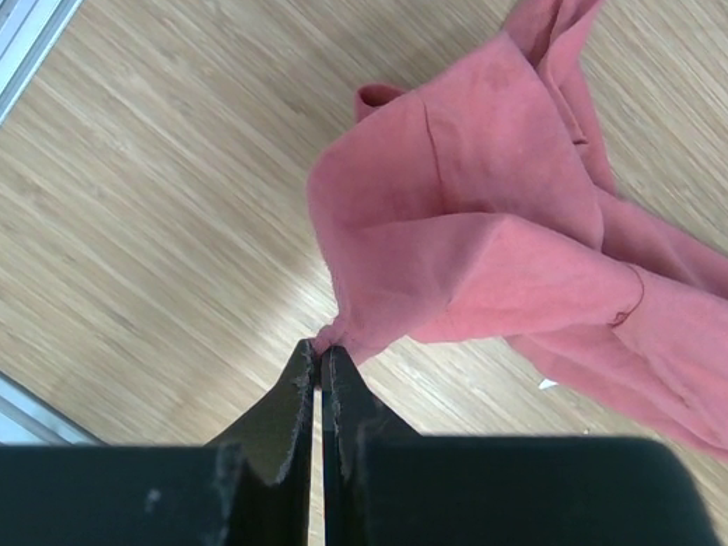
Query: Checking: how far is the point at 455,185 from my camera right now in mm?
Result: That's 285 mm.
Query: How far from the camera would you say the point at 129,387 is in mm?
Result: Maybe 336 mm.
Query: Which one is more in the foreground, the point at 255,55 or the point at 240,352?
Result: The point at 255,55 sits closer.
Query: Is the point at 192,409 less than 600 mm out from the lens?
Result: Yep
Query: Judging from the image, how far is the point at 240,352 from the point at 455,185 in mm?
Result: Just about 162 mm.
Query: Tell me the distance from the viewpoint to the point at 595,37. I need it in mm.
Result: Close to 297 mm.
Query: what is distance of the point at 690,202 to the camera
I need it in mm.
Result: Roughly 323 mm.
